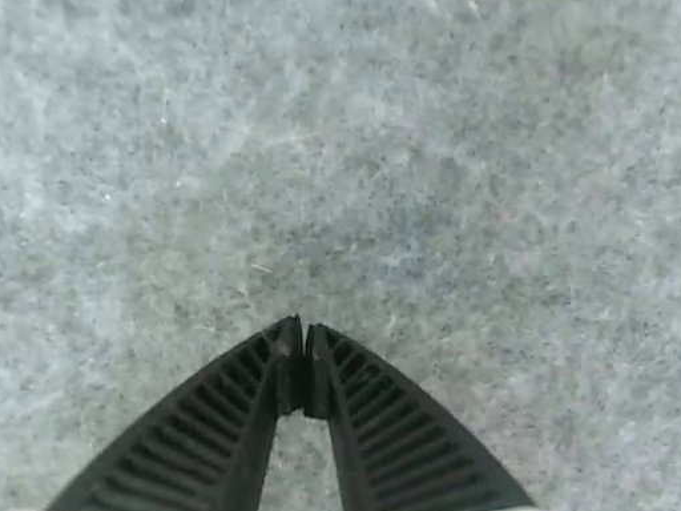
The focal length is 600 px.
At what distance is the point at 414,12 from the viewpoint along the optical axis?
13.4cm

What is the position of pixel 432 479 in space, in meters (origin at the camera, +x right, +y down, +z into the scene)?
(0.013, 0.032, 0.087)

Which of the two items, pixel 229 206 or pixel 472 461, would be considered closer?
pixel 472 461

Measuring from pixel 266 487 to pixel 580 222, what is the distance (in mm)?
96

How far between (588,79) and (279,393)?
0.100 m

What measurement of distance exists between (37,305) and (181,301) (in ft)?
0.097

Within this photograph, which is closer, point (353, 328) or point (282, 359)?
point (282, 359)

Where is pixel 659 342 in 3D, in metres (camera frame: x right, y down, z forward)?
(0.079, 0.022, 0.153)

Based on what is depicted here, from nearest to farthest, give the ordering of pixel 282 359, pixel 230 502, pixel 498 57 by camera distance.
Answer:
pixel 230 502 < pixel 282 359 < pixel 498 57

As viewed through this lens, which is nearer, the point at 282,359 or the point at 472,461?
the point at 472,461

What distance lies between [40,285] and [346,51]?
8.3cm

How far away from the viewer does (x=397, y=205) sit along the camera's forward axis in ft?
0.452

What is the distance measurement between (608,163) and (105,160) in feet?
0.378

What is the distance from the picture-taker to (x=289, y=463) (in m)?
0.139

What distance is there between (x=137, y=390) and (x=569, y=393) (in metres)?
0.102

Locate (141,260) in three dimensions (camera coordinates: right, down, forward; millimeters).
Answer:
(-43, 1, 130)

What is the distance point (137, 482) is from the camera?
0.272ft

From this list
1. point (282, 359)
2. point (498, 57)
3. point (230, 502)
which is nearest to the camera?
point (230, 502)

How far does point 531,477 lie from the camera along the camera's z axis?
0.496 feet

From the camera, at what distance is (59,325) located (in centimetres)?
12.9

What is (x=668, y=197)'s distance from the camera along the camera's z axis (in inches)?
5.86

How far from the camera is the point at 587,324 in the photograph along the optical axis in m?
0.149

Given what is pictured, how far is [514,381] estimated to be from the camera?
14.7cm
